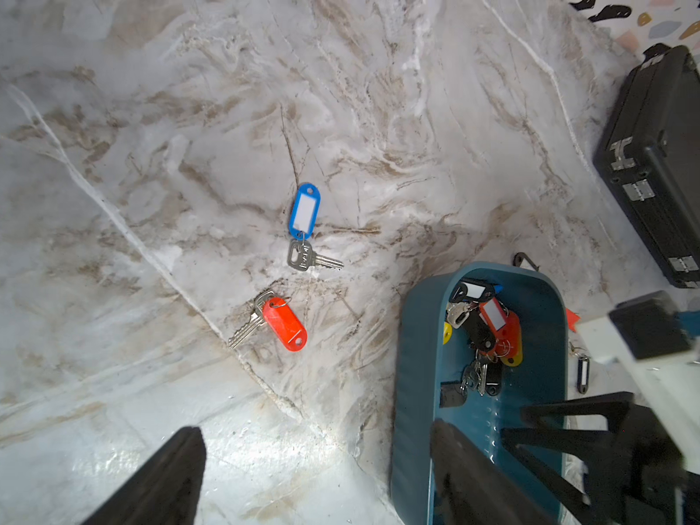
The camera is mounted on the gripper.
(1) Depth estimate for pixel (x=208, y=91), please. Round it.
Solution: It's about 22 centimetres away.
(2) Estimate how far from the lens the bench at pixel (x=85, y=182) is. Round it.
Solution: 18 centimetres from the camera.
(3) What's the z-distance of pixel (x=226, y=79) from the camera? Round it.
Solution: The depth is 23 centimetres.
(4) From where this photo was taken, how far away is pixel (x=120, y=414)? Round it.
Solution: Roughly 18 centimetres from the viewpoint.
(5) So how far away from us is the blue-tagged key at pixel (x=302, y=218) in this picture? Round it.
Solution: I'd estimate 25 centimetres.
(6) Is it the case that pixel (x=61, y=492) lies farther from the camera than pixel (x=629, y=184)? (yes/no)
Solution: no
